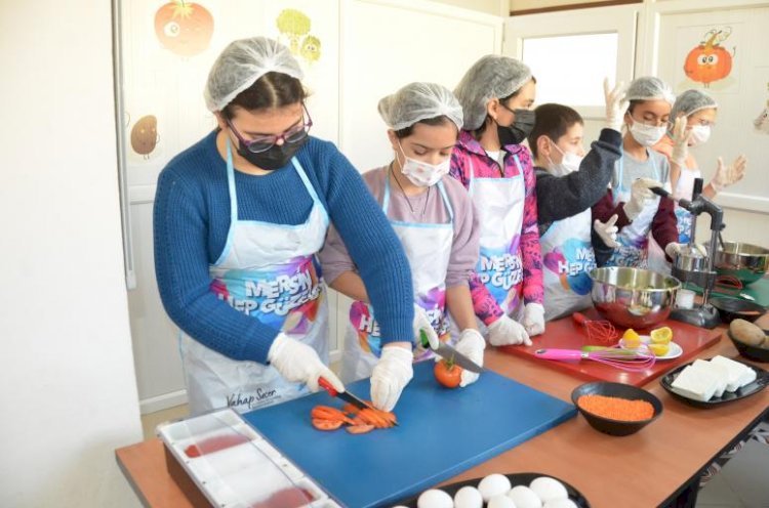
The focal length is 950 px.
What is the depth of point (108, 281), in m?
1.73
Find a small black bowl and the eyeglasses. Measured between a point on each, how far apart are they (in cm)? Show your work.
Small black bowl: pixel (617, 393), depth ≈ 169.3 cm
Eyeglasses: pixel (274, 138), depth ≈ 174.5 cm
Difference in the image plane ≈ 77.3 cm
Depth difference = 174.5 - 169.3 = 5.2 cm
Straight-line distance = sqrt(difference in the image plane^2 + depth difference^2) = sqrt(77.3^2 + 5.2^2) = 77.5 cm
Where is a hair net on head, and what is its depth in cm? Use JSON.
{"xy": [246, 69], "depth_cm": 171.8}
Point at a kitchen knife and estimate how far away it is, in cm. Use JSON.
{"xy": [345, 395], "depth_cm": 164.9}
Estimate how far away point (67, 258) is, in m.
1.69
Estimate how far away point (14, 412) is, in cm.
166.9
